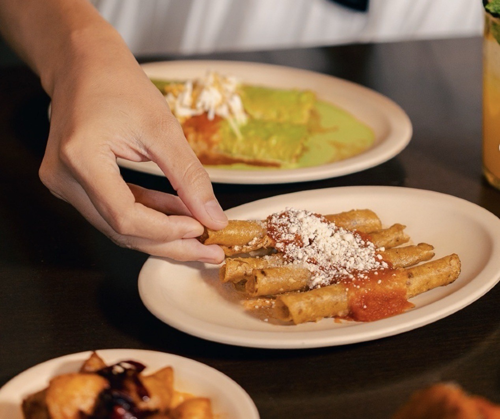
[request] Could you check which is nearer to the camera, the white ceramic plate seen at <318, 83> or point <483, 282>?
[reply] Point <483, 282> sits closer.
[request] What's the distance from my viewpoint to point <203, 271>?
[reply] Depth: 53.5 cm.
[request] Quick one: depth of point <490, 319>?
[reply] Roughly 50.2 cm from the viewpoint.
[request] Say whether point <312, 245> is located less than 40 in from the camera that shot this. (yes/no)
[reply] yes
